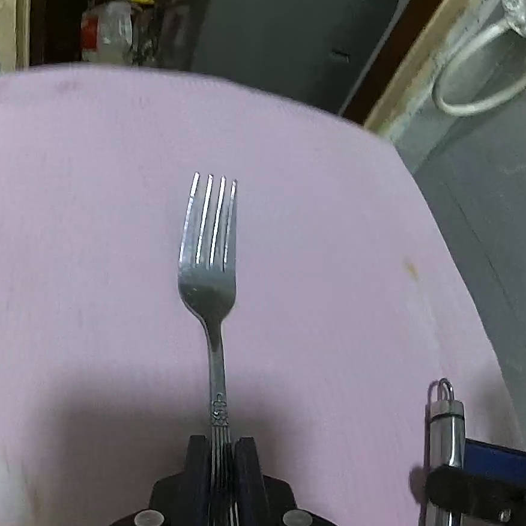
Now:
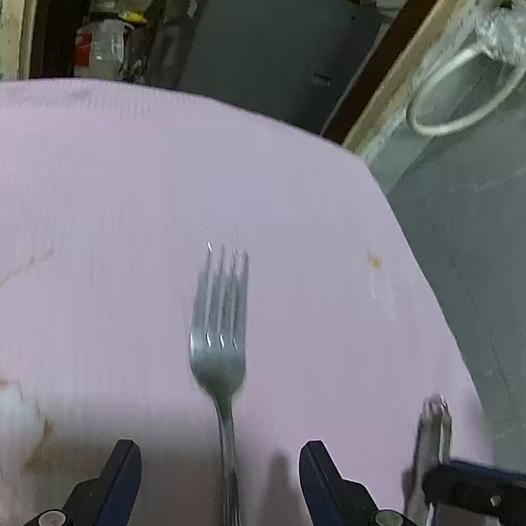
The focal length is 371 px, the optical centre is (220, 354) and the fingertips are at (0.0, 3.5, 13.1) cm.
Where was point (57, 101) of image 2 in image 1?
[42, 97]
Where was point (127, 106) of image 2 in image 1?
[121, 97]
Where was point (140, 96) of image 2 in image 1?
[136, 84]
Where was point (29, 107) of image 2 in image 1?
[9, 107]
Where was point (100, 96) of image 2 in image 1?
[91, 88]
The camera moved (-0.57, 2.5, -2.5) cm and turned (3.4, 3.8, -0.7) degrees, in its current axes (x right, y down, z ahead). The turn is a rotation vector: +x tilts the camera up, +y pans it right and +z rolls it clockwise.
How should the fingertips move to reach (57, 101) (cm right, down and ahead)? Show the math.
Same point in image 1: (42, 97)
Lens distortion: large, but it has little effect on this depth
With the camera's turn undone = (42, 97) rotated by (-3.4, -3.8, 0.7) degrees = (21, 118)
Disparity in x = 21 - 57 = -36 px
Pixels from centre = 21 - 220 = -199 px
Depth = (focal length * move right - pixels from centre * move ahead) / disparity = (371 * (-0.57) - (-199) * (-2.5)) / (-36) = (-211.47 - 497.5) / (-36) = -708.97 / (-36) = 19.7 cm
Right of the camera: about -11.5 cm
Down from the camera: about -17.8 cm
From the fingertips = (right, down, depth) - fingertips = (-11.5, -17.8, 19.7) - (0.0, 3.5, 13.1) = (-11.5, -21.3, 6.6) cm
Would closing now pinch that exact spot? no
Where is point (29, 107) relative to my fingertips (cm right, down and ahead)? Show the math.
Same point in image 1: (9, 107)
Lens distortion: too large to triangulate
Depth: about 17.9 cm
Right of the camera: about -12.6 cm
Down from the camera: about -16.3 cm
From the fingertips = (right, down, depth) - fingertips = (-12.6, -16.3, 17.9) - (0.0, 3.5, 13.1) = (-12.6, -19.8, 4.8) cm
Would closing now pinch that exact spot? no
